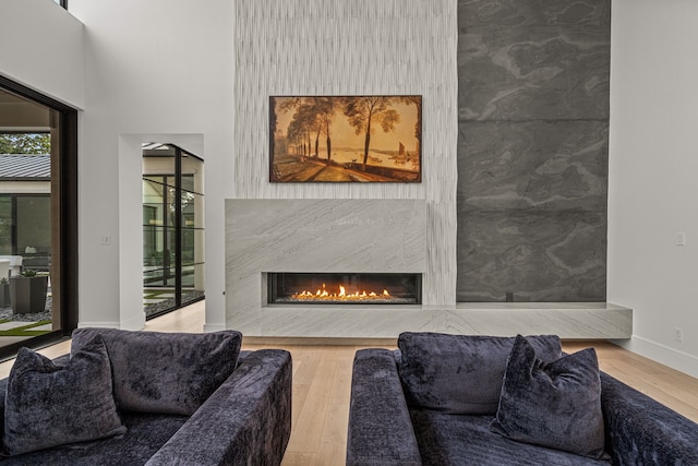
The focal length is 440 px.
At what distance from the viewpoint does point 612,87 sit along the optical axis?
4.62 meters

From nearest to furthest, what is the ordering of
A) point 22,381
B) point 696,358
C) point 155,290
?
point 22,381, point 696,358, point 155,290

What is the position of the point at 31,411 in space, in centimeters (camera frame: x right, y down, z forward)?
(-109, 61, 151)

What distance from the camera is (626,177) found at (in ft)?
14.3

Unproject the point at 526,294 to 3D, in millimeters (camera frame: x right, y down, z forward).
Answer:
(1912, 659, 4730)

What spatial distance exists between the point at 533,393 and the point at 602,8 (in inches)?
186

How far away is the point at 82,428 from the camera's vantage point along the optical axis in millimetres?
1547

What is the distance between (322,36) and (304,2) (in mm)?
395

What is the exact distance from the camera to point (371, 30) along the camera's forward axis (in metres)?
4.61

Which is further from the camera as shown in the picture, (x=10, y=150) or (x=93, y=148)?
(x=93, y=148)

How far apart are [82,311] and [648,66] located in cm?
625

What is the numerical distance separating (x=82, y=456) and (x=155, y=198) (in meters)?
5.31

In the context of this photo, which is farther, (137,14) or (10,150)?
(137,14)

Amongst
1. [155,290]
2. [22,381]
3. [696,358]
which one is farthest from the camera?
[155,290]

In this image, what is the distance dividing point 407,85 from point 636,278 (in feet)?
9.71

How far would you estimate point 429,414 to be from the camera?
6.02 feet

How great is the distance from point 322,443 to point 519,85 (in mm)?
4096

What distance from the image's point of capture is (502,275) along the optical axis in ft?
15.5

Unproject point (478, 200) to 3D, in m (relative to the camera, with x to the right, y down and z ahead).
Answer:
(1.40, -0.35, 4.74)

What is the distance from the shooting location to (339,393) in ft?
10.2

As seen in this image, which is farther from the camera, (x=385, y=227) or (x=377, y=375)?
(x=385, y=227)

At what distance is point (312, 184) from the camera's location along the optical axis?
15.2 feet

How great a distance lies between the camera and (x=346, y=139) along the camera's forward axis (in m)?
4.62
